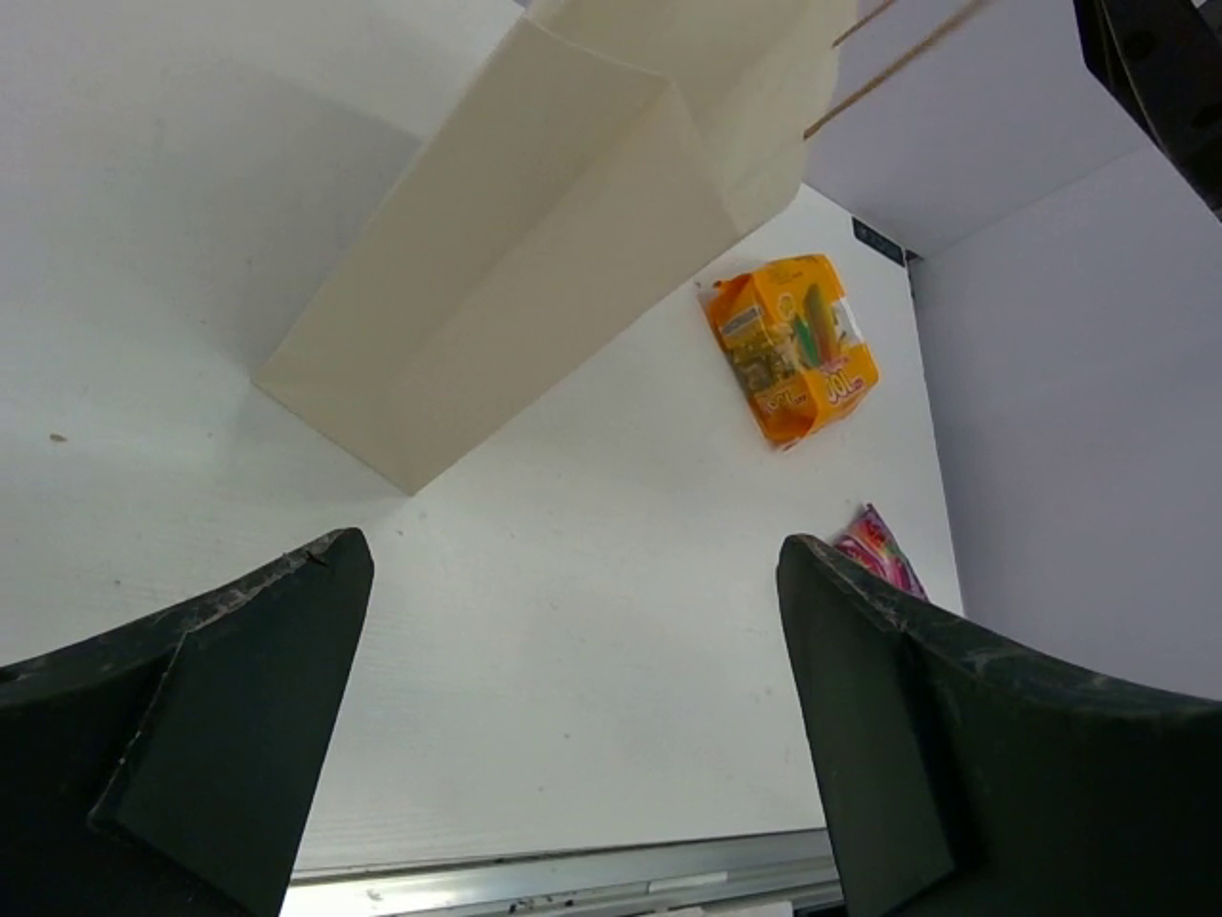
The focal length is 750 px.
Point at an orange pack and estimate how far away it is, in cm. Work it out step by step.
Pixel: (783, 323)
Edge pixels: (759, 269), (832, 421)
Apparent size = sqrt((832 - 759)**2 + (421 - 269)**2) = 169 px
True size ~ 15.4 cm
Depth = focal length * true size / apparent size = 750 * 15.4 / 169 = 68.3 cm
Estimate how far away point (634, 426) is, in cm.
61.8
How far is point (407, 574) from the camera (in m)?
0.47
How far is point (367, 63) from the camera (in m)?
0.56
